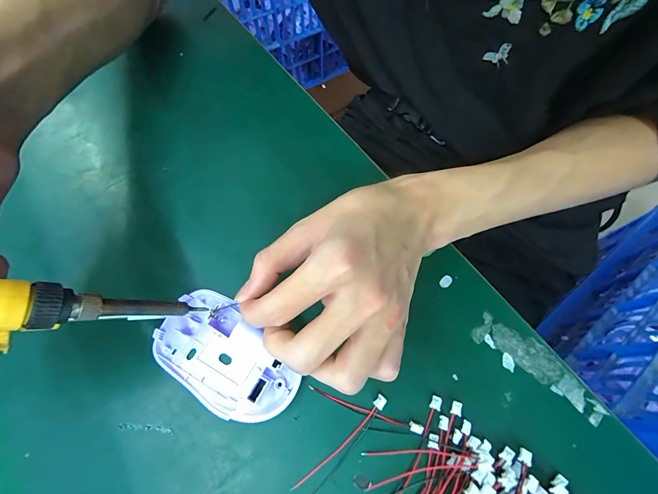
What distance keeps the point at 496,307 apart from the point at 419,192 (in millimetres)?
100

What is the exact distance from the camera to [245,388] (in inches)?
7.44

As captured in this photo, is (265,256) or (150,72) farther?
(150,72)

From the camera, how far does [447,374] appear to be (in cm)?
19.8

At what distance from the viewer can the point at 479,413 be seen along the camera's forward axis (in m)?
0.19

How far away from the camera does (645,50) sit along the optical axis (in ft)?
0.58

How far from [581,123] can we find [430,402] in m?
0.23

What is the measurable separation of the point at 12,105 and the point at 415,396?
28.8 cm

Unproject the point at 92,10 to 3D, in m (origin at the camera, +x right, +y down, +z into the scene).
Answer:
(-0.176, -0.175, 0.228)

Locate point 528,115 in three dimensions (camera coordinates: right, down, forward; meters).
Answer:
(0.155, -0.102, 0.238)

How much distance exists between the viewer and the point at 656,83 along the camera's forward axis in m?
0.19

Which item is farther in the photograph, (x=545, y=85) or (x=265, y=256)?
(x=545, y=85)

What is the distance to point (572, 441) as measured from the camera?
184 millimetres

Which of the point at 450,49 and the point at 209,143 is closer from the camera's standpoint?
the point at 450,49

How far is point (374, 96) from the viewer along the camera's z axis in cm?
38.2

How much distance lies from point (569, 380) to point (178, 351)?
252 mm

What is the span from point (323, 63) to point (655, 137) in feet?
2.16

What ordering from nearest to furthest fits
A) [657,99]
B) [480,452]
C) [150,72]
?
[480,452], [657,99], [150,72]

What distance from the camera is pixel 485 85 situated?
9.47 inches

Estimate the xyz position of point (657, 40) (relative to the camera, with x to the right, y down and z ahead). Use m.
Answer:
(0.182, -0.114, 0.170)

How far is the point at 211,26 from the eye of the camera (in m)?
0.34

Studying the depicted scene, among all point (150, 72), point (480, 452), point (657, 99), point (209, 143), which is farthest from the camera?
point (150, 72)

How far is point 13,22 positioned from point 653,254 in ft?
2.47
